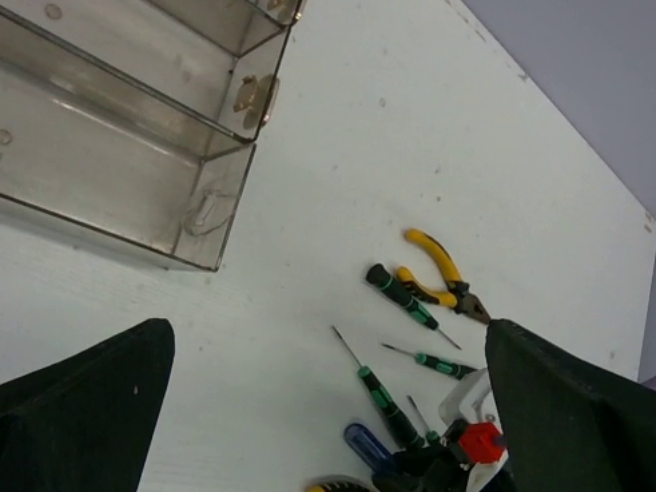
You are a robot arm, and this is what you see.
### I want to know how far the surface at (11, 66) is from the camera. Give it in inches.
11.2 in

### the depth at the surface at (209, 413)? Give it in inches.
13.8 in

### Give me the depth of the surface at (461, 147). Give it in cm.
52.7 cm

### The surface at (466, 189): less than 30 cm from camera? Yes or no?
no

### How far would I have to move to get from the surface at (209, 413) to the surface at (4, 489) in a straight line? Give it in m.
0.284 m

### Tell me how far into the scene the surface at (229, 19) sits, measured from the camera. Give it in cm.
34.4 cm

